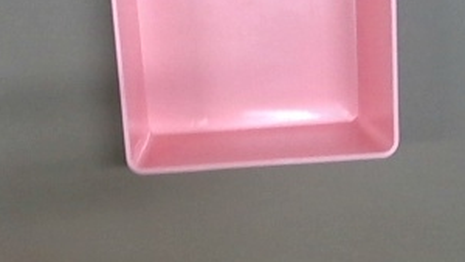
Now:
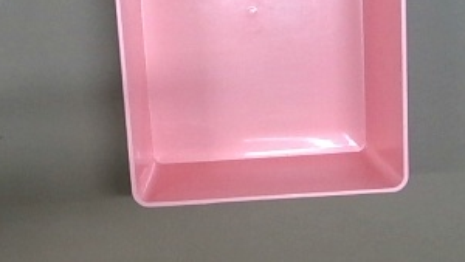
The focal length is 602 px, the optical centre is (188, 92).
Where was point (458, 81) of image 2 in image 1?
[449, 50]
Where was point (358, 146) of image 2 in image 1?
[351, 116]
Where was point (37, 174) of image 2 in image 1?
[35, 145]
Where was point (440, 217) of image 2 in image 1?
[432, 185]
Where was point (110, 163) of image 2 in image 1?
[106, 134]
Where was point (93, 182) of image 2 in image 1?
[90, 152]
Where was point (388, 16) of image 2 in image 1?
out of view
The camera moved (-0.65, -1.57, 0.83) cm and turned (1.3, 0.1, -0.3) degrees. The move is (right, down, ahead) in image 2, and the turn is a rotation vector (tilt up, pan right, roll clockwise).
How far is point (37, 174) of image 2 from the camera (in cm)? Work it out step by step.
Same point in image 1: (35, 145)
Lens distortion: small
Without the rotation = (35, 145) rotated by (-1.3, -0.1, 0.3) degrees = (33, 158)
Shift in y = 158 - 174 = -16 px
Pixels from centre = 158 - 92 = 66 px
Depth = (focal length × move down - pixels from centre × move ahead) / shift = (602 × (-1.57) - 66 × 0.83) / (-16) = (-945.14 - 54.78) / (-16) = -999.92 / (-16) = 62.5 cm
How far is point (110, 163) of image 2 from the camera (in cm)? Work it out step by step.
Same point in image 1: (106, 134)
Lens distortion: small
Without the rotation = (106, 134) rotated by (-1.3, -0.1, 0.3) degrees = (105, 147)
Shift in y = 147 - 163 = -16 px
Pixels from centre = 147 - 92 = 55 px
Depth = (focal length × move down - pixels from centre × move ahead) / shift = (602 × (-1.57) - 55 × 0.83) / (-16) = (-945.14 - 45.65) / (-16) = -990.79 / (-16) = 61.9 cm
